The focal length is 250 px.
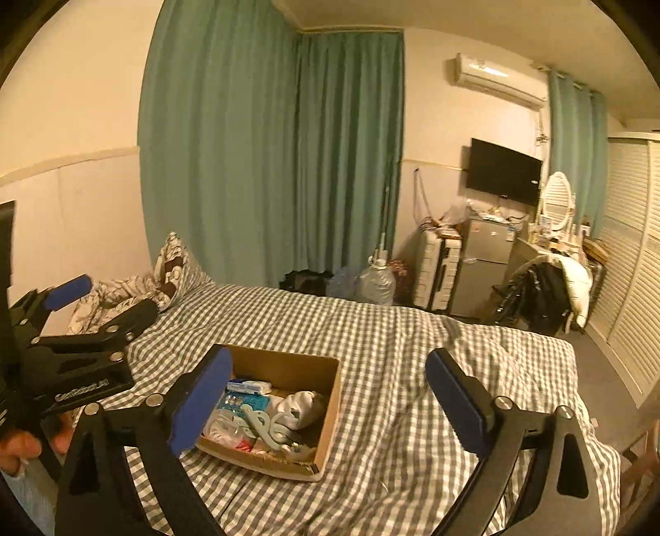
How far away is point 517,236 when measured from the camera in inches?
68.07

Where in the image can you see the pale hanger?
[264, 424]

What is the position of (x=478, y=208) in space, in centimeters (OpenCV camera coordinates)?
(123.6, -56.4, 180.1)

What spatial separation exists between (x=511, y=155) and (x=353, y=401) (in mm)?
2256

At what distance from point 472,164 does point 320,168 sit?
1333 millimetres

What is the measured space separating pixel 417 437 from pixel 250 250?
4.874 ft

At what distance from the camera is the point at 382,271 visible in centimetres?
170.3

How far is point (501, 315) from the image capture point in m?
1.121

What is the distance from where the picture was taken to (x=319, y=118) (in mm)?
1975

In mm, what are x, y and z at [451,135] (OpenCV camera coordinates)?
(1020, -1189, 1717)

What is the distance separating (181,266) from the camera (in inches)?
24.60

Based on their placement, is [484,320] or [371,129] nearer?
[484,320]

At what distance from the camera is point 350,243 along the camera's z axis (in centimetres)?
232.9

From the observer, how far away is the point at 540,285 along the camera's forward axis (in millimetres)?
959

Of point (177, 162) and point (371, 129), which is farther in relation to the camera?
point (371, 129)

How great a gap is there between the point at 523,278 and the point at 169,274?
1532 mm

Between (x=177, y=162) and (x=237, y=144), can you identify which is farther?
(x=237, y=144)

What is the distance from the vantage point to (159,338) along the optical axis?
19.68 inches
